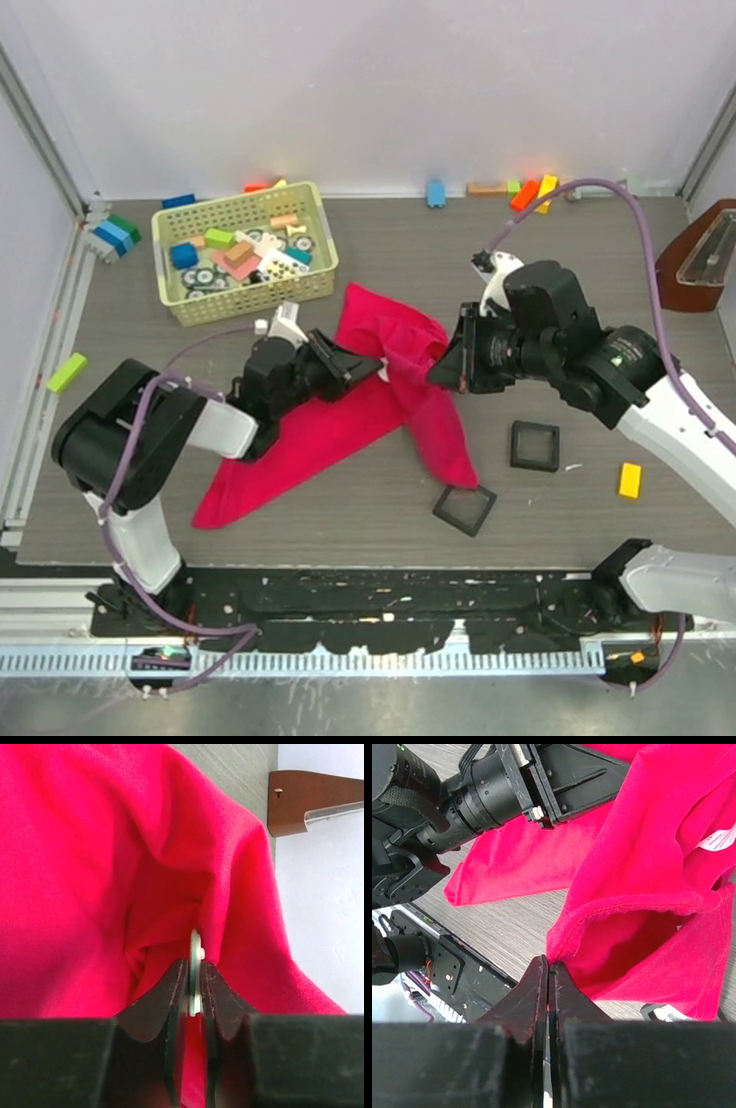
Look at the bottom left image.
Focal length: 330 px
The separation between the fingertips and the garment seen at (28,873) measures 0.081 m.
